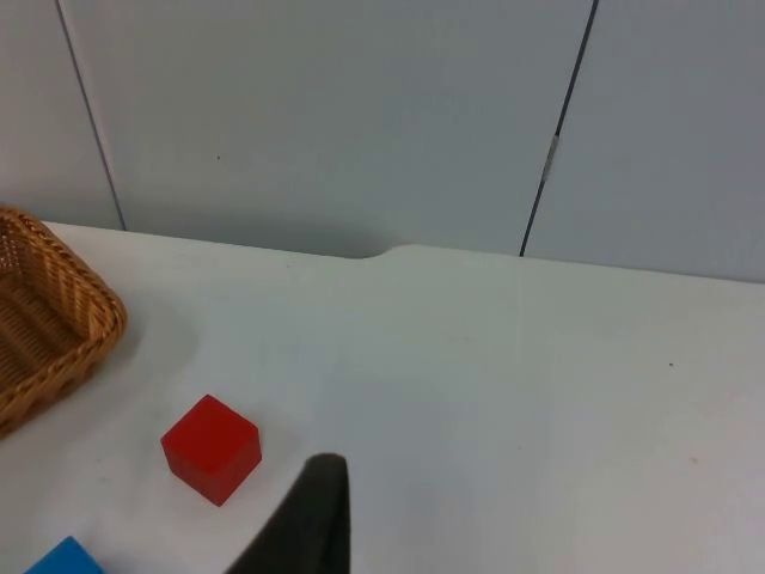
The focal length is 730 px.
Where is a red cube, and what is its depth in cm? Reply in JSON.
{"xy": [210, 447], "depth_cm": 50.9}
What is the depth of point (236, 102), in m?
0.610
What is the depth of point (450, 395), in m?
0.607
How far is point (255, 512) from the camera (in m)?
0.531
